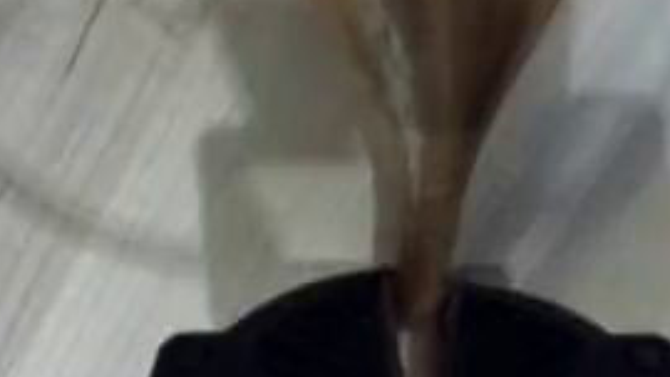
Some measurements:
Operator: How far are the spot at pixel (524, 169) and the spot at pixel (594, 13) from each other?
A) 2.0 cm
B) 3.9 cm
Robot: B)
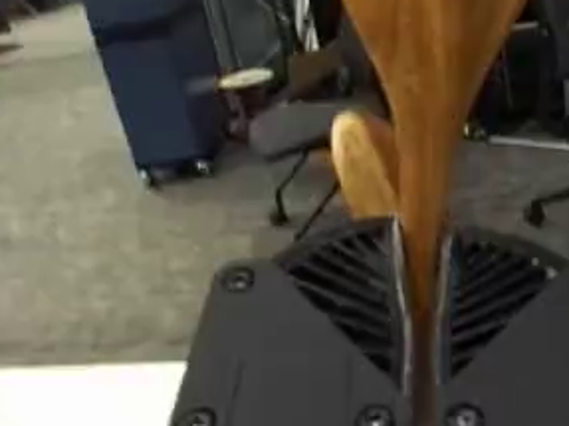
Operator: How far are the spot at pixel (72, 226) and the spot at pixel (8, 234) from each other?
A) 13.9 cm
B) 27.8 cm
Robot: B)
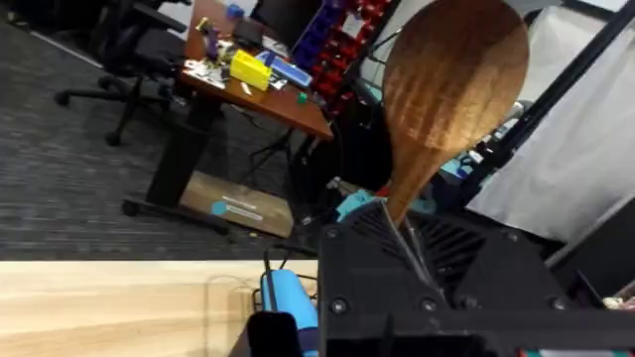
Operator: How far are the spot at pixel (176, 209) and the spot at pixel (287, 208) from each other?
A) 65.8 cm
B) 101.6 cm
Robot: A)
